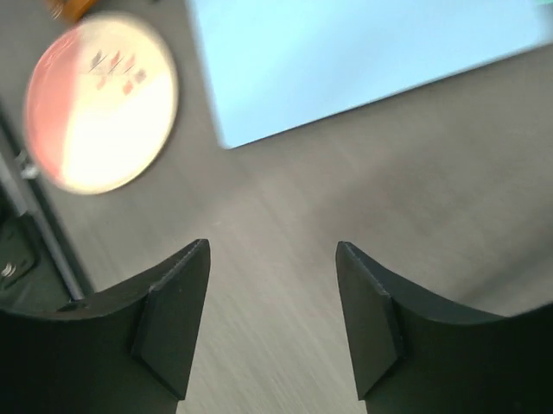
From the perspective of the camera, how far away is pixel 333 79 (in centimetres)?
33.8

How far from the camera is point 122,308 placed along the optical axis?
7.2 cm

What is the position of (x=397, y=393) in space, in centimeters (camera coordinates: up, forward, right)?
(-4.3, 7.6, 2.7)

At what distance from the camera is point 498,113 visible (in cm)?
32.1

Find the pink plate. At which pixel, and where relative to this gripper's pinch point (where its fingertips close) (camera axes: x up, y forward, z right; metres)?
(99, 103), offset (0.145, 0.264, -0.216)

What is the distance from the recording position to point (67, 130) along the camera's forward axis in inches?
16.57

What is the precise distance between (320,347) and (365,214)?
14.3 cm

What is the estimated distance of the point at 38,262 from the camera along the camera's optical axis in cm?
42.3

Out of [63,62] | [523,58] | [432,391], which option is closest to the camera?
[432,391]

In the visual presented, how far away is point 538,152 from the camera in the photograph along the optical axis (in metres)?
0.312

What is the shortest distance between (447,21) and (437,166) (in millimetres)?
132

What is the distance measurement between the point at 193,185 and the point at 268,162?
90mm

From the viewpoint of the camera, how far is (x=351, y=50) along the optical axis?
33.4 cm

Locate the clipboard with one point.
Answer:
[363,60]

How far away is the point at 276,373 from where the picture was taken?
1.161 ft

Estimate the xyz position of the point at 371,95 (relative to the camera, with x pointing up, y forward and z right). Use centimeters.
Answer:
(10.8, 32.7, 9.1)

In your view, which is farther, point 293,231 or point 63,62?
point 63,62

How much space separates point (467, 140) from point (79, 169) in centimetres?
43.6

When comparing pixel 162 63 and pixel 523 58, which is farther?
pixel 162 63
